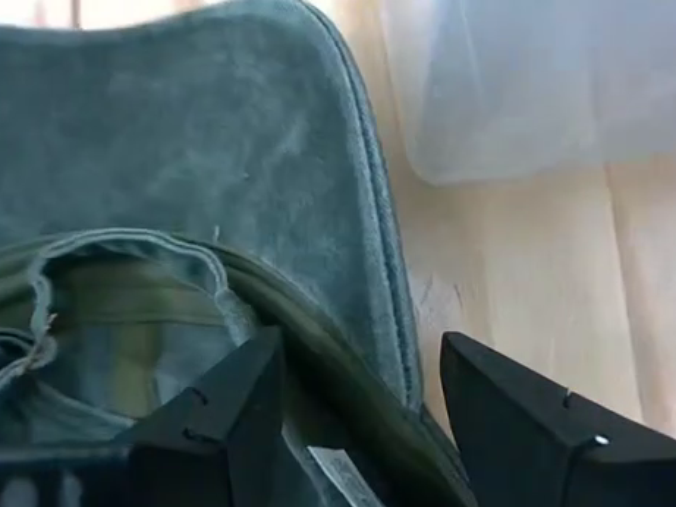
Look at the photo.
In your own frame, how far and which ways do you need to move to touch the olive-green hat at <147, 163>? It needs 6.6cm left, 3.6cm up and 5.3cm forward.
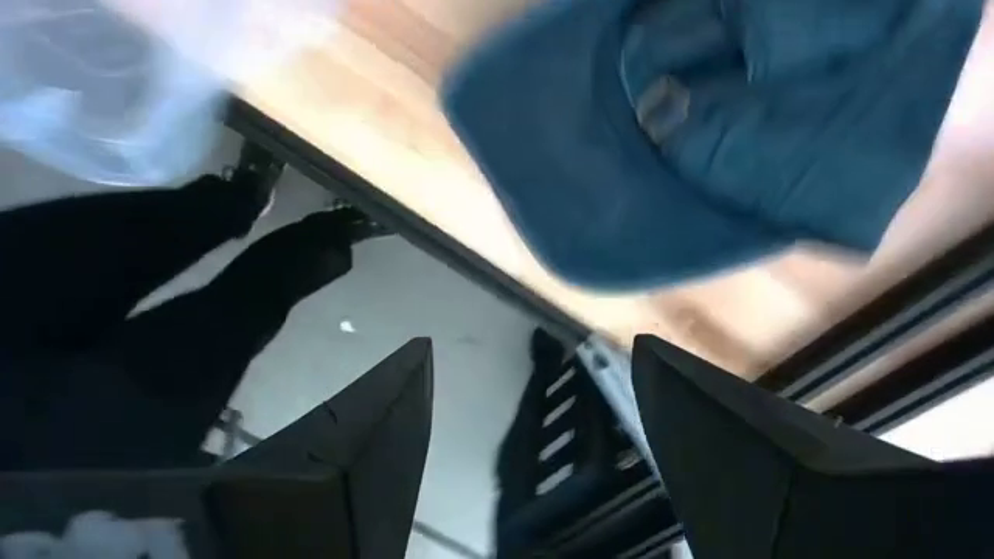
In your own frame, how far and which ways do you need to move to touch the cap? It needs 10.6cm right, 3.8cm up and 16.3cm forward.
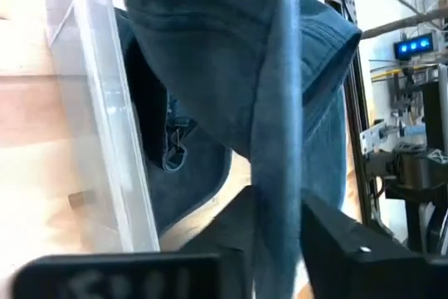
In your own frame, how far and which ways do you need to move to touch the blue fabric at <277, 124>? It needs 0.2cm left, 3.3cm up and 0.7cm back.
